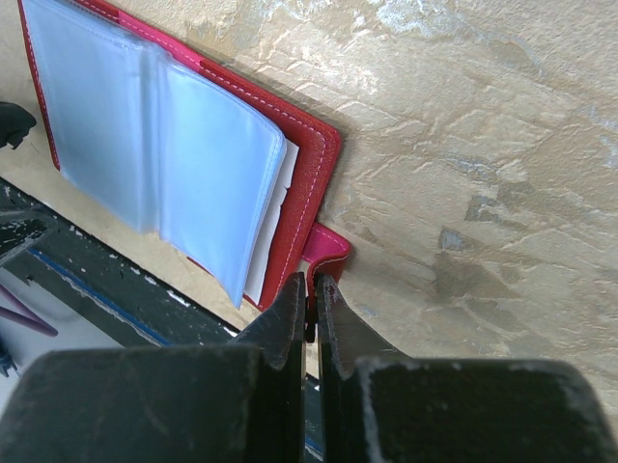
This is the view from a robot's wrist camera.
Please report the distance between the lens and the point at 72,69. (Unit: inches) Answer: approximately 6.5 in
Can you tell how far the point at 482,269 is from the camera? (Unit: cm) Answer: approximately 12.6 cm
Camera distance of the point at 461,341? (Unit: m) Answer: approximately 0.147 m
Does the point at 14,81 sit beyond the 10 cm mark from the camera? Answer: yes
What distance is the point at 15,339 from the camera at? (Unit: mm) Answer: approximately 523 mm
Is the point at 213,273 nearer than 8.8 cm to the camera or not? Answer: no
